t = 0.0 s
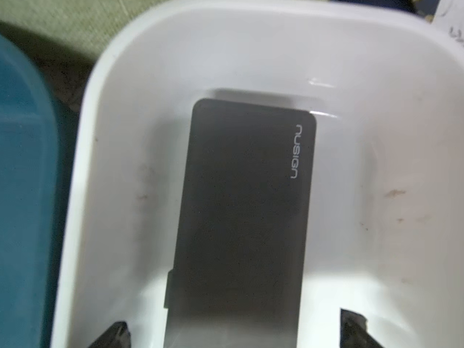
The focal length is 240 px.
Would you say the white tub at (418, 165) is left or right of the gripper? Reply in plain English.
To grasp the white tub at (418, 165), the jaws have to slide right.
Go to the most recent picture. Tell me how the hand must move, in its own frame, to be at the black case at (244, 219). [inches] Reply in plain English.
Relative to the jaws and in their own frame, the black case at (244, 219) is 0.2 in to the right, 0.8 in up and 1.9 in forward.
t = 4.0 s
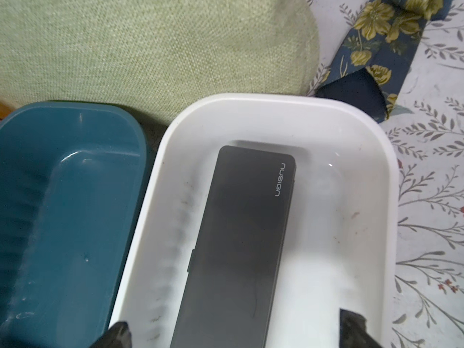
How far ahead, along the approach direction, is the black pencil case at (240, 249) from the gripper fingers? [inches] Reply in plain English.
In the gripper's forward direction, the gap from the tips to the black pencil case at (240, 249) measures 3.7 in.
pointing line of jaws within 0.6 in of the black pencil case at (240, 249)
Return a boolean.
False
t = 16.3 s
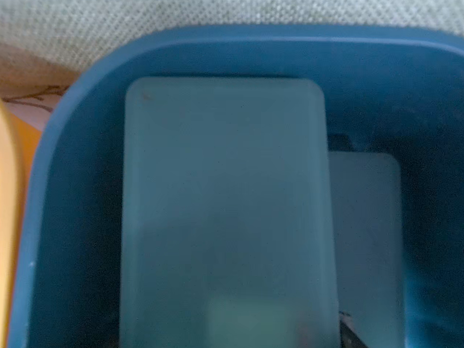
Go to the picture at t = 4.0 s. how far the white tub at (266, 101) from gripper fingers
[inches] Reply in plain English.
The distance separating the white tub at (266, 101) from the fingertips is 5.7 in.
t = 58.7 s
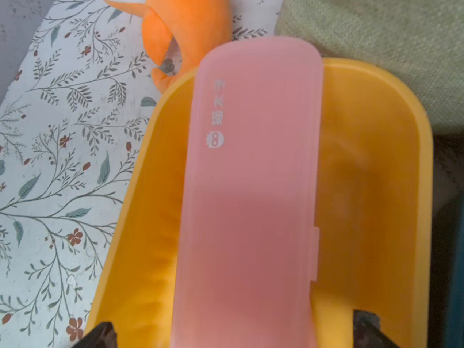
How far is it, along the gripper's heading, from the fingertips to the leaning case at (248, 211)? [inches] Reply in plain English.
Ignoring sideways offset, the leaning case at (248, 211) is ahead of the fingertips along the gripper's axis by 2.3 in.
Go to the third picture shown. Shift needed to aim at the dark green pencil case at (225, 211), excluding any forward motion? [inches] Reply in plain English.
The sideways and vertical offset from the gripper's axis to the dark green pencil case at (225, 211) is 0.1 in to the left and 2.0 in up.
